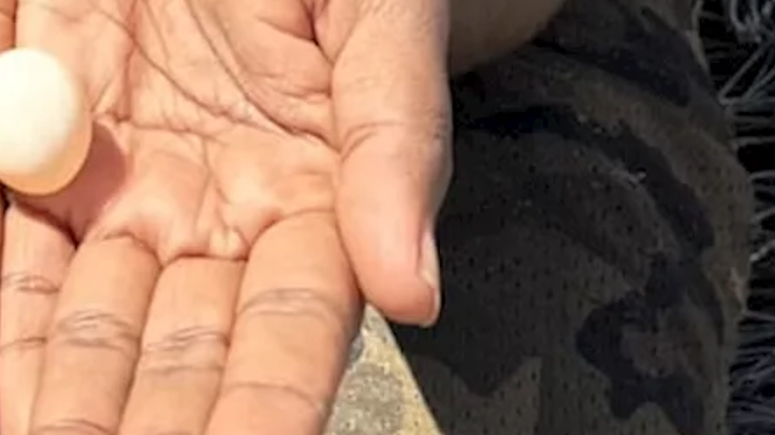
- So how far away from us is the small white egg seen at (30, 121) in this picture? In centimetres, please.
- 60.7 cm
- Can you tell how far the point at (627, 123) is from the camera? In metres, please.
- 0.759 m
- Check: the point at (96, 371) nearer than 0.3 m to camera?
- no
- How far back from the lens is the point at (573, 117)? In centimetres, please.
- 75.1 cm
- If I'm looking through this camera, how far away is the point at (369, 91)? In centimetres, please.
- 57.1 cm
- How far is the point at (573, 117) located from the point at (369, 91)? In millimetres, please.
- 190 mm
